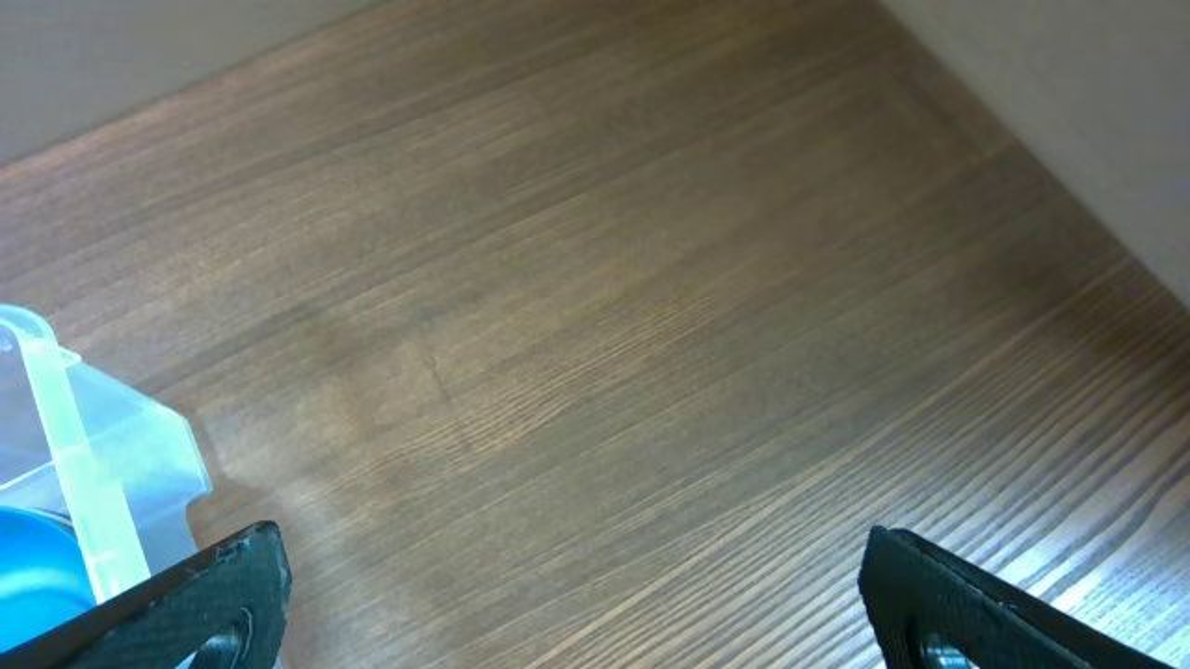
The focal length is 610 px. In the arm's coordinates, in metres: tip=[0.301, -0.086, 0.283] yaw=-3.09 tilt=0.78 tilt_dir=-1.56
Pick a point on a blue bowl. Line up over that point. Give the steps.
Blue bowl: at (47, 595)
Going straight down, the gripper lands at: (572, 551)
Offset right in the picture ≈ -0.284 m
Offset up in the picture ≈ -0.025 m
Picture right, in the arm's axes = (cos(yaw), sin(yaw)) = (cos(-3.09), sin(-3.09)) = (-0.999, -0.052)
Picture up, in the arm's axes = (-sin(yaw), cos(yaw)) = (0.052, -0.999)
Move = offset right × picture right + offset up × picture up = -0.284 × (-0.999, -0.052) + (-0.025) × (0.052, -0.999) = (0.282, 0.040) m
Target = tip + move = (0.301, -0.086) + (0.282, 0.040) = (0.583, -0.046) m
Length of the move = √(0.282² + 0.040²) = 0.285 m
Lined up before the move (within 0.02 m)? 0.285 ≥ 0.02, so no
